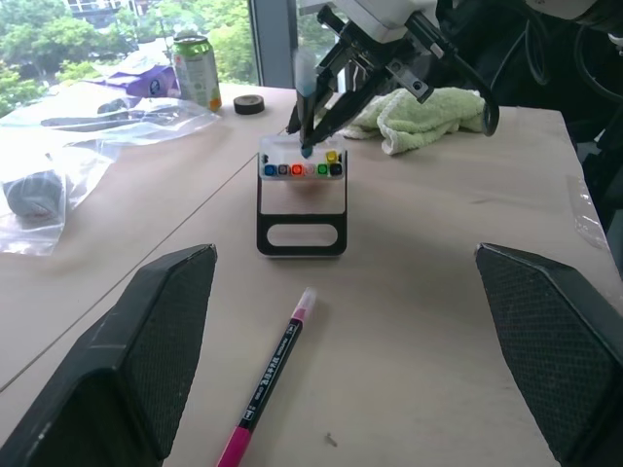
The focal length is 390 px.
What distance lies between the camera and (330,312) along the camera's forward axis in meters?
0.270

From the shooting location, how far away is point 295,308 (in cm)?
26.8

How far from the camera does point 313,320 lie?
265mm

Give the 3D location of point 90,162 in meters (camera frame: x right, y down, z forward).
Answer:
(-0.226, -0.074, 0.389)

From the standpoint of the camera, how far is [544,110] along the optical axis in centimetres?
55.1

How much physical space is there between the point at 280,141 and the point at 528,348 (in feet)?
0.880

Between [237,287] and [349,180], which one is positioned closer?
[237,287]

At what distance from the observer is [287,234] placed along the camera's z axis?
33.7 cm

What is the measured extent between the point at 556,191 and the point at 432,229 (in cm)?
15.3

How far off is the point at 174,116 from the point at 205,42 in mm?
123

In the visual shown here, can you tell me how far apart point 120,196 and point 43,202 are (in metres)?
0.079

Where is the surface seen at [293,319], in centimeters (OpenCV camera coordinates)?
(-1.3, 5.6, 25.8)

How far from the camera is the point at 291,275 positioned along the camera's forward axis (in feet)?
0.986

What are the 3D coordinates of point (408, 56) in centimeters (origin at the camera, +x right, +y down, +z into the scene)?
(6.4, -11.9, 25.6)

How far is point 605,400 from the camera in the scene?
0.192ft

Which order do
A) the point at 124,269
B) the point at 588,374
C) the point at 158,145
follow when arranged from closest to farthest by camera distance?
the point at 588,374 < the point at 124,269 < the point at 158,145

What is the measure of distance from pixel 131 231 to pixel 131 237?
1.1cm

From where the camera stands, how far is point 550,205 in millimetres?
370

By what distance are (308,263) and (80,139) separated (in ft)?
1.008

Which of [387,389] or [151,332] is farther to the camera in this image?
[387,389]

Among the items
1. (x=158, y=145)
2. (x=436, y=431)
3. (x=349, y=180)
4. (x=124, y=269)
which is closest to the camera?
(x=436, y=431)

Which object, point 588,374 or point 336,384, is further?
point 336,384

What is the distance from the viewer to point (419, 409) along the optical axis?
21.2 cm
